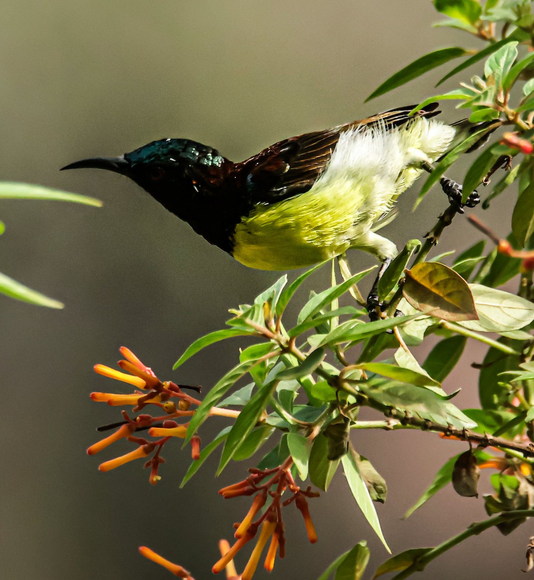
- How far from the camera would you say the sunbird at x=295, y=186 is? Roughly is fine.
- Looks like 24cm.
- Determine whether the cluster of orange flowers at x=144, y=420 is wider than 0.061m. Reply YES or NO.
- NO
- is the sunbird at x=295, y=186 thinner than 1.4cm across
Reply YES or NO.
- NO
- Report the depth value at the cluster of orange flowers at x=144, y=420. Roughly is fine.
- Looks like 18cm.
